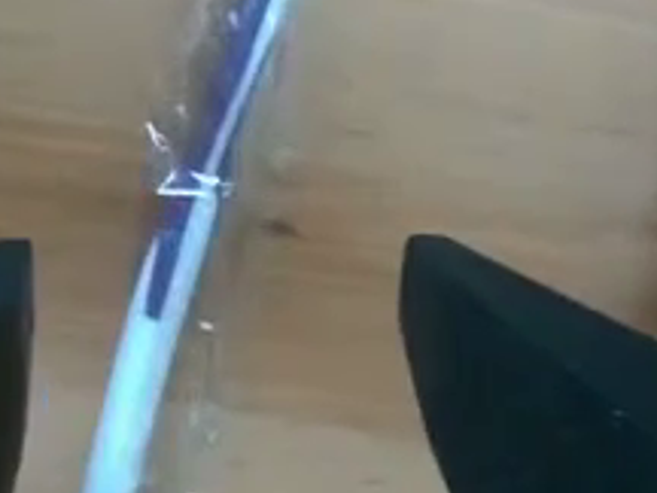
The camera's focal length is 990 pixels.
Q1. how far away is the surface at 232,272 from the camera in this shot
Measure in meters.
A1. It's about 0.171 meters away.

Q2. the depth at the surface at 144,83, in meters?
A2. Maybe 0.160 meters.

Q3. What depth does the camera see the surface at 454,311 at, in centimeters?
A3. I'd estimate 9.7 centimeters.

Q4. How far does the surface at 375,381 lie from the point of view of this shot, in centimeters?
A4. It's roughly 18.2 centimeters from the lens.

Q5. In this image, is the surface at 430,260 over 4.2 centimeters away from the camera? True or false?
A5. true

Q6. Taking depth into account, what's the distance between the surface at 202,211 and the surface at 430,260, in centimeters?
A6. That's roughly 7.1 centimeters.

